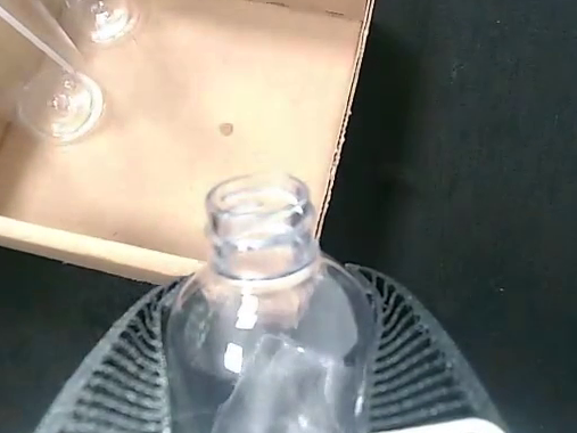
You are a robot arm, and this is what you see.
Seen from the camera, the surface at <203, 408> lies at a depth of 9.9 cm.
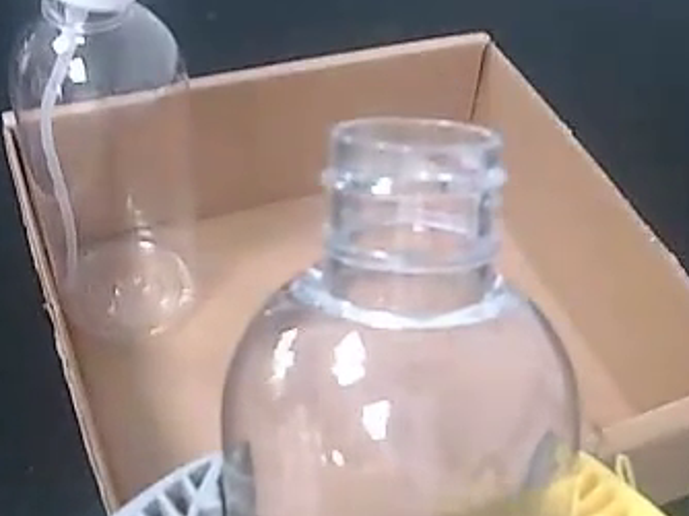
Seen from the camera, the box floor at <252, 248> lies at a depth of 31.2 cm.
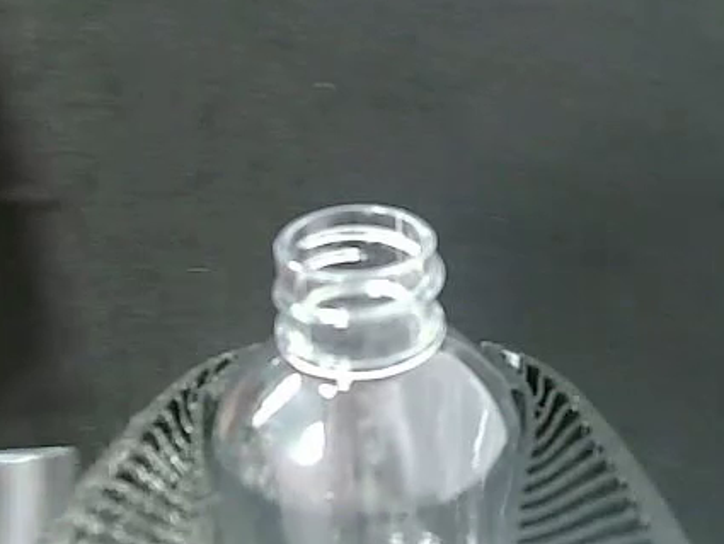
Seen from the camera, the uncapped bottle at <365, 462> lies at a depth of 10.5 cm.
